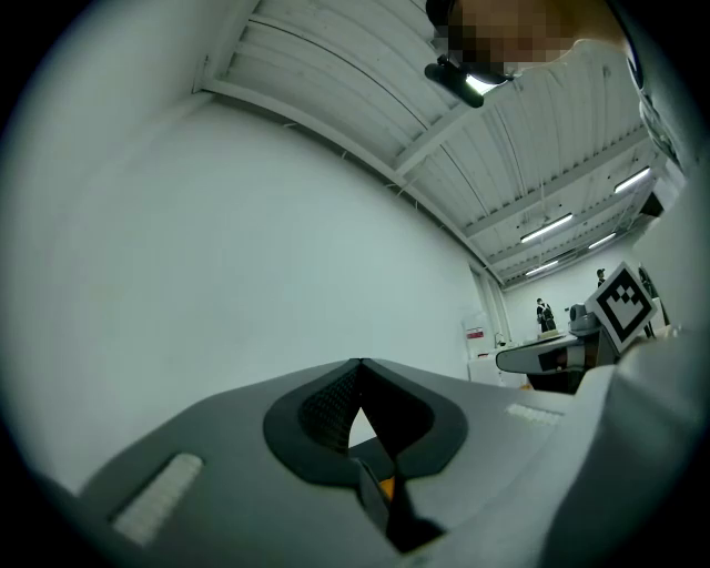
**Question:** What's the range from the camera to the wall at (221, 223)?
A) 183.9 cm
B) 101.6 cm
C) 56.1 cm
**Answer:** C) 56.1 cm

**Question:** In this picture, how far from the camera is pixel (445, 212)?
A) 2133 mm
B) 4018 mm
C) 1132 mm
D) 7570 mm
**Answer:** A) 2133 mm

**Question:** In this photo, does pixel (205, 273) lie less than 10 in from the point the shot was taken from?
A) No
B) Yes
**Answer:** A) No

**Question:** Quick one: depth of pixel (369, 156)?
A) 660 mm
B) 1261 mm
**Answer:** B) 1261 mm

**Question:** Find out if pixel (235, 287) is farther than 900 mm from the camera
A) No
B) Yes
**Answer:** A) No

